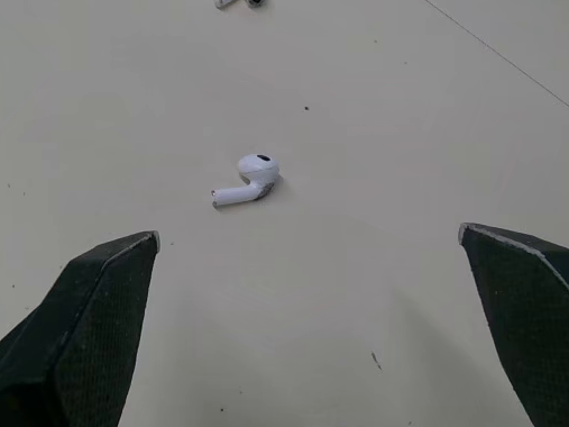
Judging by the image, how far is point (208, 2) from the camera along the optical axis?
24.7 cm

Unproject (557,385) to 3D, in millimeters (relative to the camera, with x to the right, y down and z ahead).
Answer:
(43, 27, 70)

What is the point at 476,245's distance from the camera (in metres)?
0.10

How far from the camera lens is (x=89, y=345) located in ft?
0.21

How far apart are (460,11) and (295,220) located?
20.2cm

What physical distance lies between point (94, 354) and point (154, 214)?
4.42 inches

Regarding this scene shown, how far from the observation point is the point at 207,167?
190mm

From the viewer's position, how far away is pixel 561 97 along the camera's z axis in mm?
254

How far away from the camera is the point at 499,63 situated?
26.2 cm

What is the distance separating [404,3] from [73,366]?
28.9cm

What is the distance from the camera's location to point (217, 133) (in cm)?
20.0

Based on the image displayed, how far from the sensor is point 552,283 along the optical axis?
0.235 ft

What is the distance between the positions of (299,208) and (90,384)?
0.13 metres

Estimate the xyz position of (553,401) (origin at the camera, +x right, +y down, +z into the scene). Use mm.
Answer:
(43, 30, 71)

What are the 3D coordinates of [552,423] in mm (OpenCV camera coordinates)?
(43, 34, 71)

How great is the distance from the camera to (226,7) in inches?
9.76

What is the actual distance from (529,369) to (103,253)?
0.08 metres
